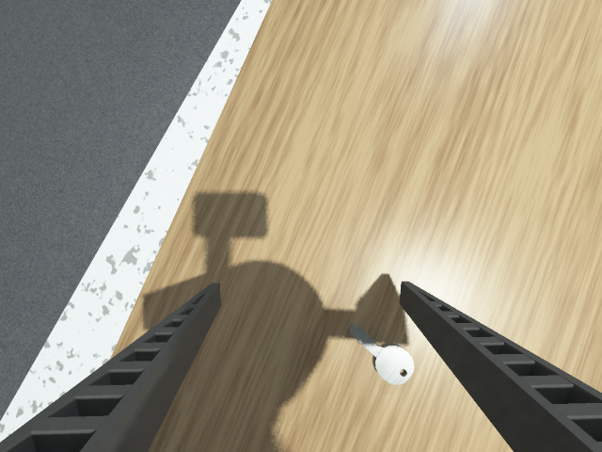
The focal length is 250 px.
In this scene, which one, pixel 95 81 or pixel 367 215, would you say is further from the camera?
pixel 95 81

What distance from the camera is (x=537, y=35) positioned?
6.25 inches

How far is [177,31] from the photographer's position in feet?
3.881

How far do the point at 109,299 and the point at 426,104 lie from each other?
0.252 m

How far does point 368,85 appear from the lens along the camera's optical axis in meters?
0.171

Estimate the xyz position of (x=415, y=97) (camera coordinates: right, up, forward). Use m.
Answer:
(0.075, 0.084, 0.165)

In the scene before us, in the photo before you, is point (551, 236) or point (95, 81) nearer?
point (551, 236)

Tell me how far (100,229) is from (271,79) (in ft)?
4.142

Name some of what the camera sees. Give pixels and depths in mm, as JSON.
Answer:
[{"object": "key", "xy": [387, 357], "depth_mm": 144}]

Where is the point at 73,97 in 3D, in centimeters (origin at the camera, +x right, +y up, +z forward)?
(-109.7, 62.0, 122.1)

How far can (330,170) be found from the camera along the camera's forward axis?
0.167m

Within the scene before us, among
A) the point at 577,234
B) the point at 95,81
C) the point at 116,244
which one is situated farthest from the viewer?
the point at 95,81

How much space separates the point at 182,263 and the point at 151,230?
34mm

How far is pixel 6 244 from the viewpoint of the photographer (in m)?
1.165

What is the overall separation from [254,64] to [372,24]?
0.087 meters

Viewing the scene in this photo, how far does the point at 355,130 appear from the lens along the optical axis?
168 millimetres

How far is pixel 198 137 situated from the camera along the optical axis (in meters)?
0.185

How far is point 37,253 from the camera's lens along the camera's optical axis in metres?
1.133
